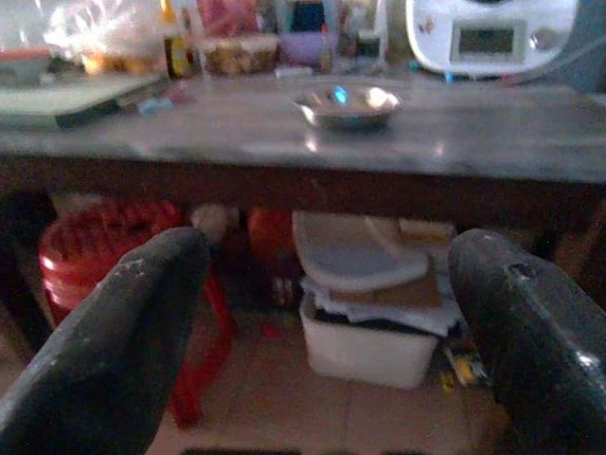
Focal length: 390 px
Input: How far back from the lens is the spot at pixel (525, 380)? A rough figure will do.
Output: ~7 cm
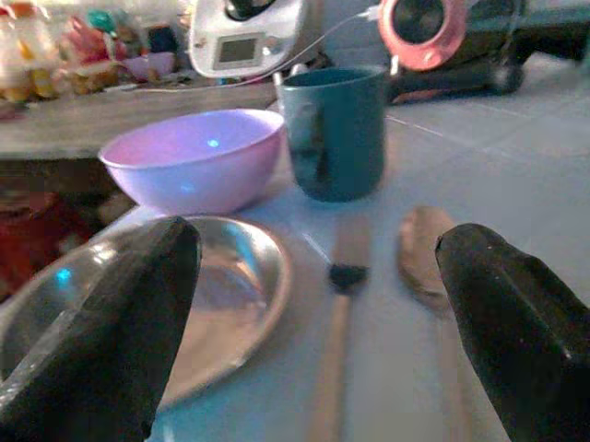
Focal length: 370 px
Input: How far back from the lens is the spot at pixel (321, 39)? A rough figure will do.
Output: ~83 cm
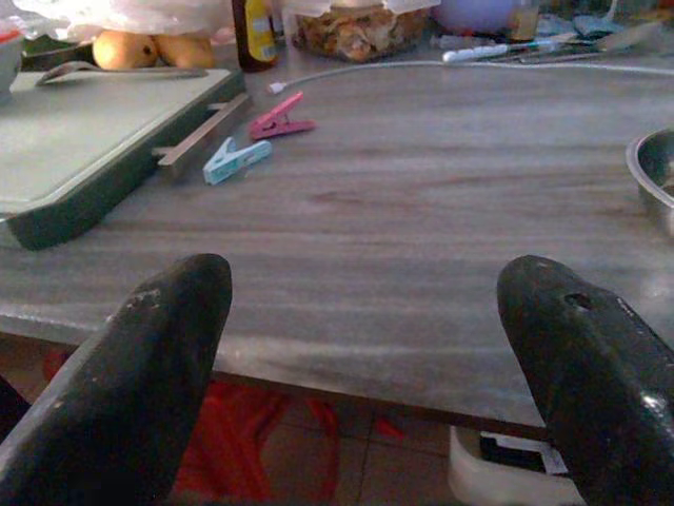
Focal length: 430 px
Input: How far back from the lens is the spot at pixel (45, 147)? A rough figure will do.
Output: ~30 cm
